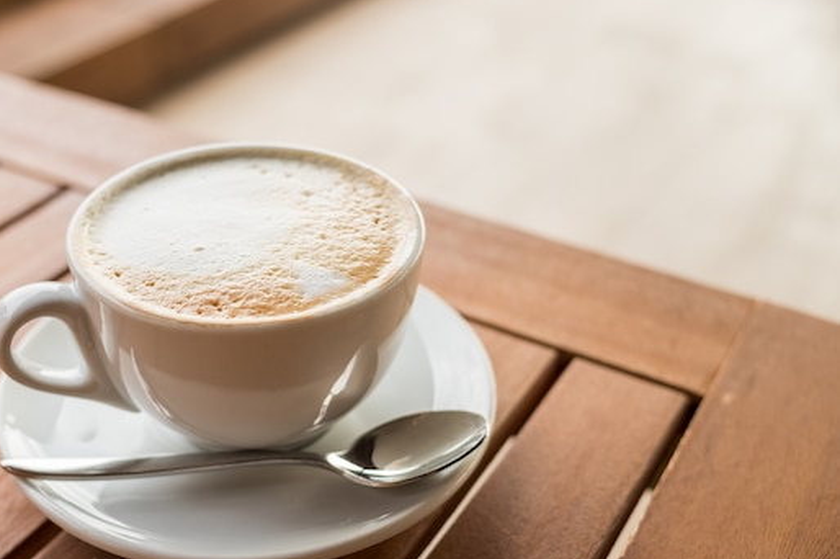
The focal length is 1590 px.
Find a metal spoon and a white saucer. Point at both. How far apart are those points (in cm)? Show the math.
Metal spoon: pixel (355, 463), depth ≈ 46.2 cm
White saucer: pixel (244, 494), depth ≈ 46.0 cm
Difference in the image plane ≈ 3.3 cm
Depth difference = 46.2 - 46.0 = 0.2 cm
Distance = √(difference in the image plane² + depth difference²) = √(3.3² + 0.2²) = 3.3 cm
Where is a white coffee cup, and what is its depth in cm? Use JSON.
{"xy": [229, 291], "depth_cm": 44.7}
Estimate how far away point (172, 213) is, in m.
0.484
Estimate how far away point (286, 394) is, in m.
0.451
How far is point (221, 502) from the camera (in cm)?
45.7
